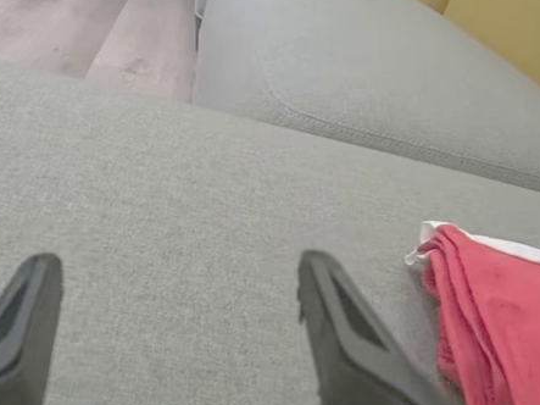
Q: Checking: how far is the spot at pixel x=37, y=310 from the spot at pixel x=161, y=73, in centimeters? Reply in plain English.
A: Approximately 159.7 centimeters.
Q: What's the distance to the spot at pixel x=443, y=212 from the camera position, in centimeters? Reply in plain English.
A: Depth: 41.2 centimeters.
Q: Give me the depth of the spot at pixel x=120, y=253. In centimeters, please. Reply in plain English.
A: The depth is 26.8 centimeters.
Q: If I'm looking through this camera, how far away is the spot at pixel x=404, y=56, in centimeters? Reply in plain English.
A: I'd estimate 88.0 centimeters.
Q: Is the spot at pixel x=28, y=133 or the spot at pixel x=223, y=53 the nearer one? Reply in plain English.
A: The spot at pixel x=28, y=133 is the nearer one.
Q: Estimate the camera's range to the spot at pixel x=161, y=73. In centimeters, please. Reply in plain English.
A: Approximately 161.6 centimeters.
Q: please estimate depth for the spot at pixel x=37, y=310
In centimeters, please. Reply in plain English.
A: 8.5 centimeters, roughly.
